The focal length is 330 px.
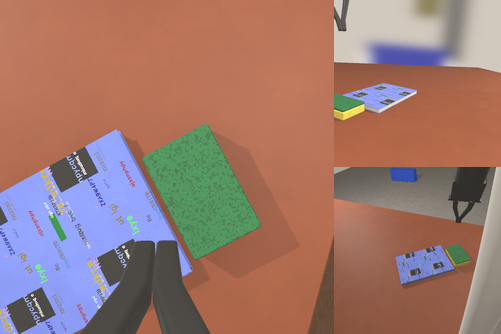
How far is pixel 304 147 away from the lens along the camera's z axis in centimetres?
31.2

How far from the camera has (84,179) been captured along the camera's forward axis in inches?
12.84

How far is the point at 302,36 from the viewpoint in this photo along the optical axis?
1.028 ft

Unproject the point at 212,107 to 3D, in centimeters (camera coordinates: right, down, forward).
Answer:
(4.5, -5.9, 32.4)

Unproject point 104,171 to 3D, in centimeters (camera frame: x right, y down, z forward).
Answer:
(-6.0, 0.4, 32.4)

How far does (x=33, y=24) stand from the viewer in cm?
34.7

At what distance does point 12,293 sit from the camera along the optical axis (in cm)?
33.4

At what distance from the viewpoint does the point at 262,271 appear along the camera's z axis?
316 mm

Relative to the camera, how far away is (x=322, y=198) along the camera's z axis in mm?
310

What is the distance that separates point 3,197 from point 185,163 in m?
0.18

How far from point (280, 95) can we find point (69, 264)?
263 millimetres

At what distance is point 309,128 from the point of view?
0.31 meters

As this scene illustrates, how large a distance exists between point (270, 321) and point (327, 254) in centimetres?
8.5

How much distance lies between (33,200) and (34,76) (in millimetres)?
125

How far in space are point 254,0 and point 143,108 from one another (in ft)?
0.50

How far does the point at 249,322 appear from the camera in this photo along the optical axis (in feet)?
1.04

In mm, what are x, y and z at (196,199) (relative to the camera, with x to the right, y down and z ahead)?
(27, 30, 298)
